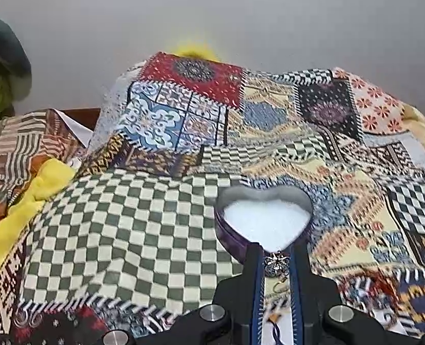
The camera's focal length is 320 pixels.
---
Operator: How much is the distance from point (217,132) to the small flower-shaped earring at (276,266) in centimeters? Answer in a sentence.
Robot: A string stretched from point (217,132) to the small flower-shaped earring at (276,266) would measure 38.1 centimeters.
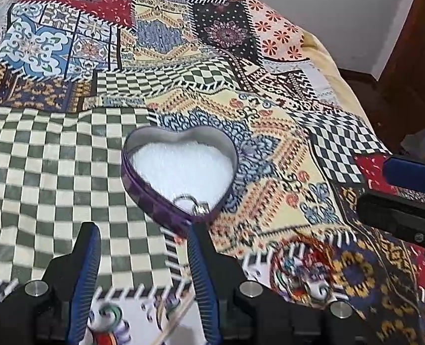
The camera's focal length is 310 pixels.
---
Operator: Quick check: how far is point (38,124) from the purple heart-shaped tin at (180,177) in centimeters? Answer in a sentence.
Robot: The estimated distance from the purple heart-shaped tin at (180,177) to point (38,124) is 14.6 centimeters.
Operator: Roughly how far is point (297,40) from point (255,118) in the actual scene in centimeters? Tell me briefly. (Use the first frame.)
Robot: As the crow flies, point (297,40) to point (255,118) is 92.0 centimeters.
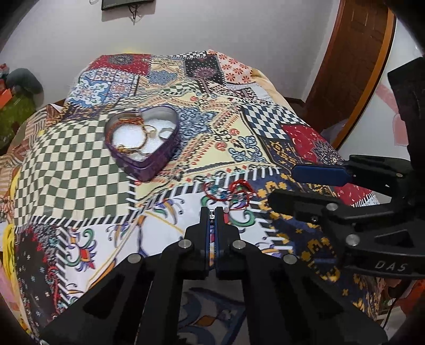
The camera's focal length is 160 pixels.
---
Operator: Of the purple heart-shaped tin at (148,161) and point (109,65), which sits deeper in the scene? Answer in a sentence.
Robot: Ranking the purple heart-shaped tin at (148,161) and point (109,65) by depth, the farther comes out as point (109,65).
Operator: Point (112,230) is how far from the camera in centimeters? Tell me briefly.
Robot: Point (112,230) appears at a camera distance of 12.8 centimeters.
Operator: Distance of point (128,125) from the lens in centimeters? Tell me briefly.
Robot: In camera coordinates, point (128,125) has a depth of 19.7 centimeters.
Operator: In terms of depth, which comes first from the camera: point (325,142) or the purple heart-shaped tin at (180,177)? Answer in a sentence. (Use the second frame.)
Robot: From the camera's viewpoint, the closer of point (325,142) and the purple heart-shaped tin at (180,177) is the purple heart-shaped tin at (180,177).
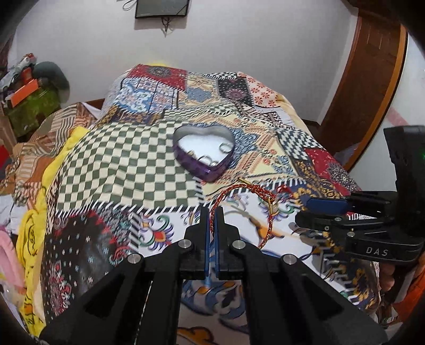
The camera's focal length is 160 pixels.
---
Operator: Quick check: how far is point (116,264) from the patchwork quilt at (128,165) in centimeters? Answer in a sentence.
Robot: A straight line from point (116,264) to the patchwork quilt at (128,165) would be 15.0 centimeters long.
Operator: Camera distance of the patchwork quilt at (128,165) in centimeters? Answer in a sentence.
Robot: The distance between the lens and the patchwork quilt at (128,165) is 22.8 centimeters.
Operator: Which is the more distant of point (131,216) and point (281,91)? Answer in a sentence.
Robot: Of point (131,216) and point (281,91), the one sitting further away is point (281,91).
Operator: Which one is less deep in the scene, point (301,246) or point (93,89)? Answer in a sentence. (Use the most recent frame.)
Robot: Of point (301,246) and point (93,89), the camera is closer to point (301,246).
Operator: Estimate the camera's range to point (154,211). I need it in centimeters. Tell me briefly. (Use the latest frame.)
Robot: Point (154,211) appears at a camera distance of 19.1 centimeters.
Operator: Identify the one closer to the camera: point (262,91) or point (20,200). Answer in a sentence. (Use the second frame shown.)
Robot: Point (262,91) and point (20,200) differ in depth, and the closer of them is point (20,200).
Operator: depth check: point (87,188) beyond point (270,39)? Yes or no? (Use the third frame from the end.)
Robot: no
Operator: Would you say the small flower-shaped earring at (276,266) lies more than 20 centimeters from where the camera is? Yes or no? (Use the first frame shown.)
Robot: yes
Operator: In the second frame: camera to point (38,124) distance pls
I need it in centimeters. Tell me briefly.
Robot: Looking through the camera, point (38,124) is about 25.5 centimeters away.
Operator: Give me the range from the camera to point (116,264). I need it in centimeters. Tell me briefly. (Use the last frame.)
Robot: The photo places point (116,264) at a depth of 12.5 centimeters.
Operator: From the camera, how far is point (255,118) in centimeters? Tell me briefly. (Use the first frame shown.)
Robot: The distance from the camera to point (255,118) is 69.0 centimeters.
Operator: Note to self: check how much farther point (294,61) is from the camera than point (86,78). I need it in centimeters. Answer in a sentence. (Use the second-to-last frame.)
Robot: Taking point (86,78) as the reference, point (294,61) is farther away by 106.6 centimeters.
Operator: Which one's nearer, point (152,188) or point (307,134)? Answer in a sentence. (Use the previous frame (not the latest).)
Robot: Between point (152,188) and point (307,134), the lens is nearest to point (152,188).
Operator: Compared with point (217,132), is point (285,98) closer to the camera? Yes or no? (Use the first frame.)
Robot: no
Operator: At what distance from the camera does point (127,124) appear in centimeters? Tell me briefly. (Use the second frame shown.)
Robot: Point (127,124) has a depth from the camera of 29.3 centimeters.
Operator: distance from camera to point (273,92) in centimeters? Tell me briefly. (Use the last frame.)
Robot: Looking through the camera, point (273,92) is about 66.7 centimeters away.
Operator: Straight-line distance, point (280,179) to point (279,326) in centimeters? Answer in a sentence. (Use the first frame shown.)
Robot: The vector from point (280,179) to point (279,326) has a length of 21.0 centimeters.
